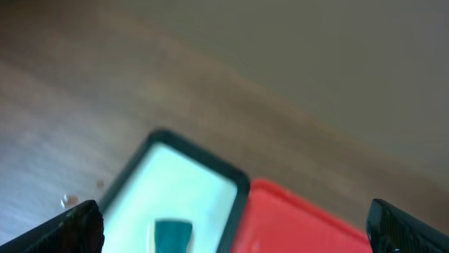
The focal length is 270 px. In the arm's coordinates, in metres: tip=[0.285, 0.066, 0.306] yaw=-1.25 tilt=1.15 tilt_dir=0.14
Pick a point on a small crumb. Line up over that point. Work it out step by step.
Small crumb: at (69, 200)
Spot straight below the gripper: below the image
Error right in the image ≈ -0.111 m
Error up in the image ≈ 0.100 m
Image right, in the arm's axes = (cos(yaw), sin(yaw)) = (cos(-1.25), sin(-1.25)) = (0.315, -0.949)
Image up, in the arm's axes = (-sin(yaw), cos(yaw)) = (0.949, 0.315)
Move = error right · image right + error up · image up = -0.111 · (0.315, -0.949) + 0.100 · (0.949, 0.315) = (0.060, 0.137) m
Goal = tip + move = (0.285, 0.066) + (0.060, 0.137) = (0.345, 0.203) m
Distance to move = √(0.060² + 0.137²) = 0.150 m
Already lined up (within 0.02 m)? 0.150 ≥ 0.02, so no
